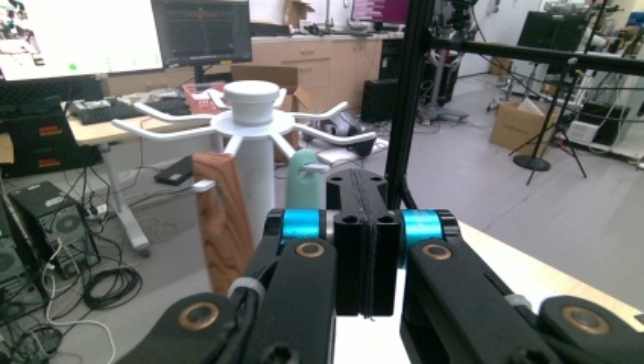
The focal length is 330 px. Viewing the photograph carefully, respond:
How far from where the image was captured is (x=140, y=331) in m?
1.216

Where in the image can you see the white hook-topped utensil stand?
[251, 129]

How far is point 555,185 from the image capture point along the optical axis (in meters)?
2.354

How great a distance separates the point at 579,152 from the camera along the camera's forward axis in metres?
2.926

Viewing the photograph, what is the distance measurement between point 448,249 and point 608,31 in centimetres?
499.3

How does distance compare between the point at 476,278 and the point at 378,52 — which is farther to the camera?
the point at 378,52

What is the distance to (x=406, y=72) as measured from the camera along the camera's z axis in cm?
141.5

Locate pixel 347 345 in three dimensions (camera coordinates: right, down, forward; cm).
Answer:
(4.0, 25.6, 51.0)

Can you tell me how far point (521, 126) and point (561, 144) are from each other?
0.565 meters

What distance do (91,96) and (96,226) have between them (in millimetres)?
678

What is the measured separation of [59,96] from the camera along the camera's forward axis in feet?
7.033

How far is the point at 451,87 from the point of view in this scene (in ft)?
13.653

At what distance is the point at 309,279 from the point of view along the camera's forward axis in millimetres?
62

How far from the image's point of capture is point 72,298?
52.49 inches

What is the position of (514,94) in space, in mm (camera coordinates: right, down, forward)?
(2396, -1067, 4057)

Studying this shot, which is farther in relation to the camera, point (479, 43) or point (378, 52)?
point (378, 52)

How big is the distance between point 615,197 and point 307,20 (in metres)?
2.877

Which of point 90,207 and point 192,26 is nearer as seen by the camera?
point 192,26
